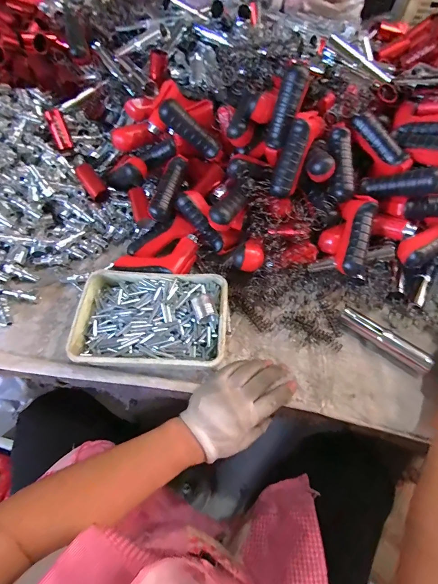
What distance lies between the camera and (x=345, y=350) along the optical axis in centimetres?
42.9

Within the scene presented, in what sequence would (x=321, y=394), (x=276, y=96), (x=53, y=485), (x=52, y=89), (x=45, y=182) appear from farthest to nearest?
1. (x=52, y=89)
2. (x=45, y=182)
3. (x=276, y=96)
4. (x=321, y=394)
5. (x=53, y=485)

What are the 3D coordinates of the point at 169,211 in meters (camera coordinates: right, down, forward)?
(-0.078, -0.126, 0.480)

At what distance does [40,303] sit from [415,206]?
57.5 centimetres

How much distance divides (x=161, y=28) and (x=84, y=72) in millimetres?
195

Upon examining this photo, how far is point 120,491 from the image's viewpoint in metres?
0.334

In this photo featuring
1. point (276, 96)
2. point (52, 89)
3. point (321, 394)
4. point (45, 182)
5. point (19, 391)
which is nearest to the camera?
point (321, 394)

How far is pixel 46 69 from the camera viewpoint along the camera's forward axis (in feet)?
1.917

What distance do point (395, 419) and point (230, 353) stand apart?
22.3 centimetres

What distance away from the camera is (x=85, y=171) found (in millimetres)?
530

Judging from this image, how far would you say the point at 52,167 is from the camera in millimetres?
525

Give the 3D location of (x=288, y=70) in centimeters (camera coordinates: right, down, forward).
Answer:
(9.4, -29.9, 41.3)

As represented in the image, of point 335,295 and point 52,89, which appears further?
point 52,89

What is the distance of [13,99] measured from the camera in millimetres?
589

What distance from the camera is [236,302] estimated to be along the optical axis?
1.544 ft

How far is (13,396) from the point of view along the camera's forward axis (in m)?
0.866

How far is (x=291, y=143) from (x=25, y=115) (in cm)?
46.2

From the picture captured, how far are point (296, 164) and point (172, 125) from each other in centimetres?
20.0

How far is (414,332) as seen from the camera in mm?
442

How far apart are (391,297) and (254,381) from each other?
254 mm

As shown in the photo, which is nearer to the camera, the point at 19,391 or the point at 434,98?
the point at 434,98

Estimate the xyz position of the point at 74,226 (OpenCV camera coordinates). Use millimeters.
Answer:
(-253, -114, 532)

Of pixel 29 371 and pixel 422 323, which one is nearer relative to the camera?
pixel 29 371
